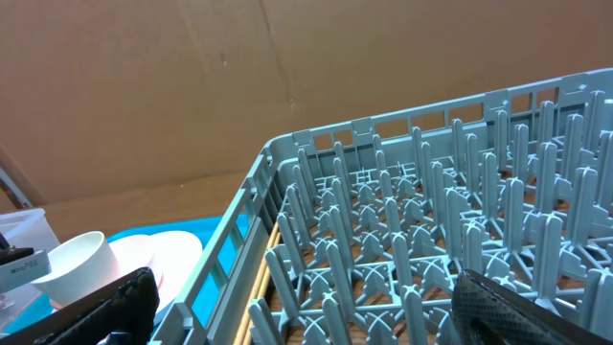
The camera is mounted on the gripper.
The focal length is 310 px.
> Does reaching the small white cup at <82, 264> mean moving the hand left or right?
Left
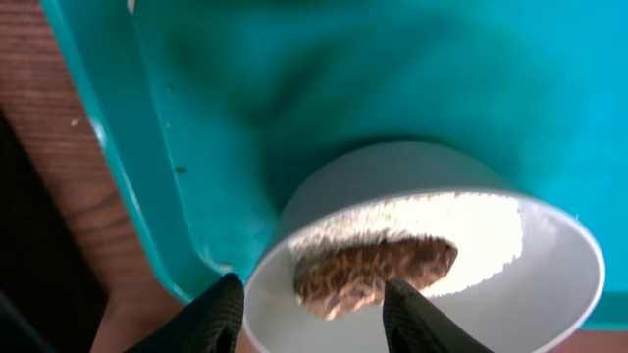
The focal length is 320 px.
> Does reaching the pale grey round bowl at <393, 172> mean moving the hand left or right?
Right
